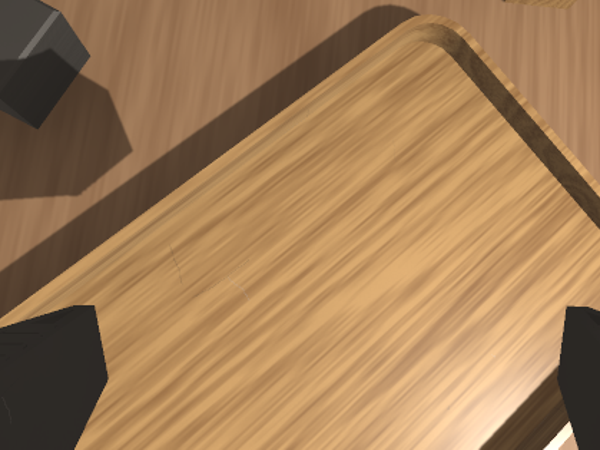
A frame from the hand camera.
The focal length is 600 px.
How far in the gripper's pointing direction does the tray at 364,271 lie beyond the fingertips in centimeters?
The tray at 364,271 is 13.6 centimeters ahead.
Give the horizontal offset in the image from the fingertips to the block at 2,43. In centimeters, please.
Just about 12.8 centimeters to the left.
What distance along the pointing axis separates the jaws from the block at 2,43 in centimeters?
Close to 12.1 centimeters.
